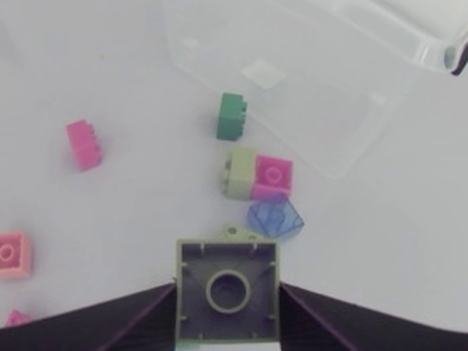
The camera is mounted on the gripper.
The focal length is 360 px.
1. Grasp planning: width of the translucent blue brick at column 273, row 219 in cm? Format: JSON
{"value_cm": 3.2}
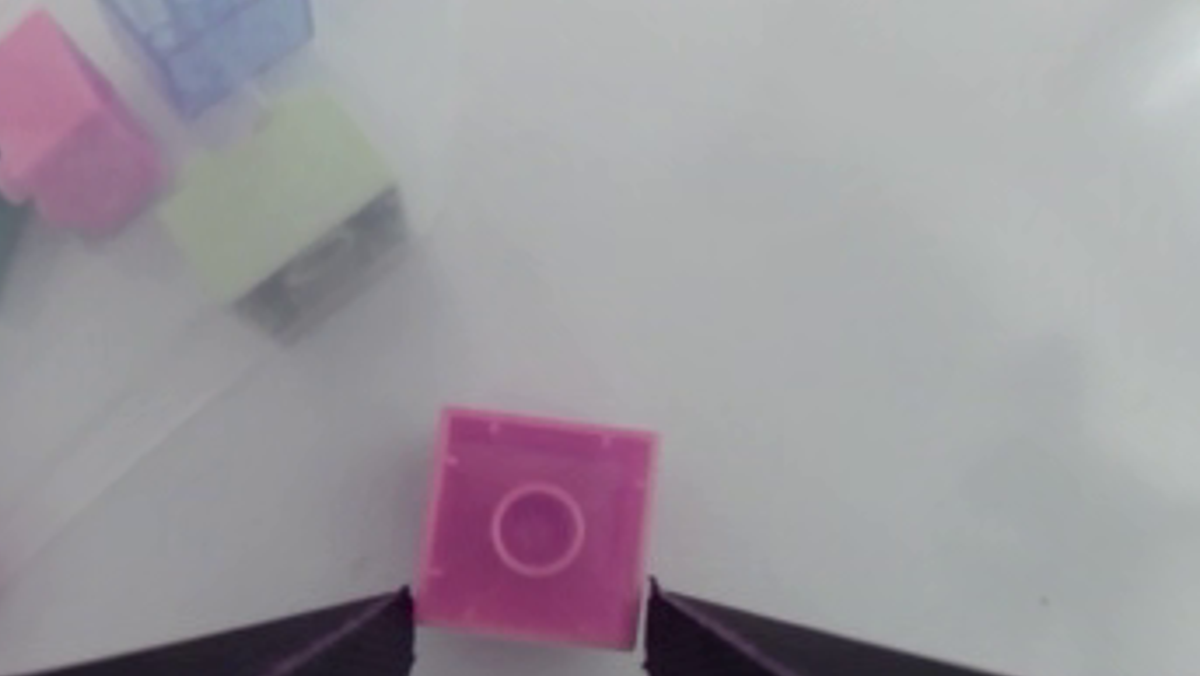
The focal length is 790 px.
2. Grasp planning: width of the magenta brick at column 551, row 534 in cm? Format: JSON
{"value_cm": 3.1}
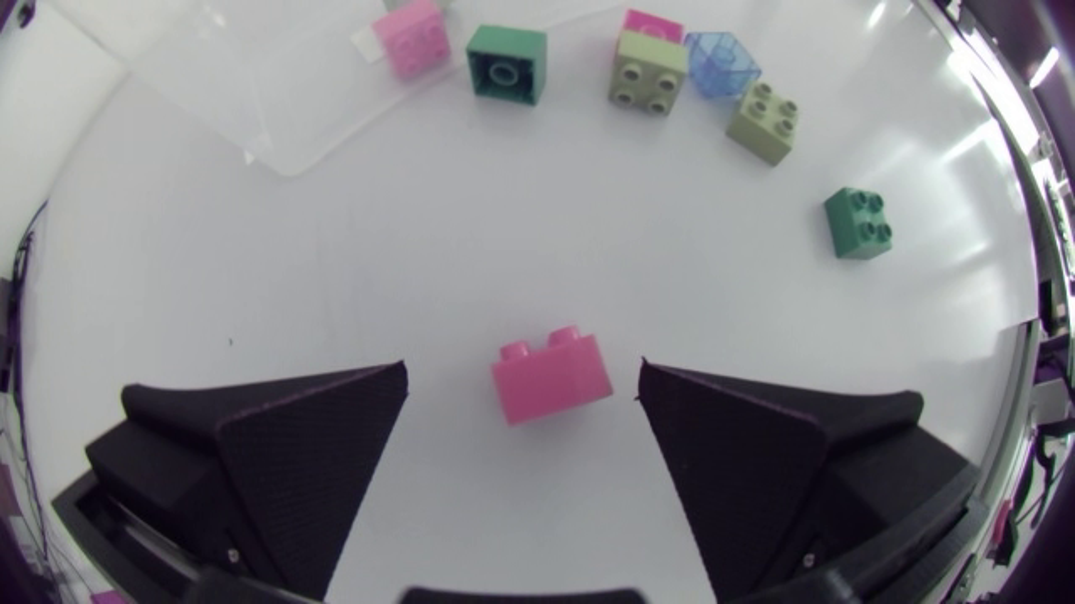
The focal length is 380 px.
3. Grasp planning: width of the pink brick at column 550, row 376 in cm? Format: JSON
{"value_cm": 1.9}
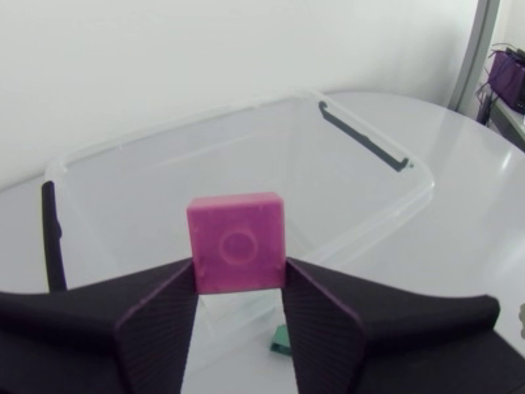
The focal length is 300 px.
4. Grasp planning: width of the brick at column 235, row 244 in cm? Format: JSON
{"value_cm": 3.1}
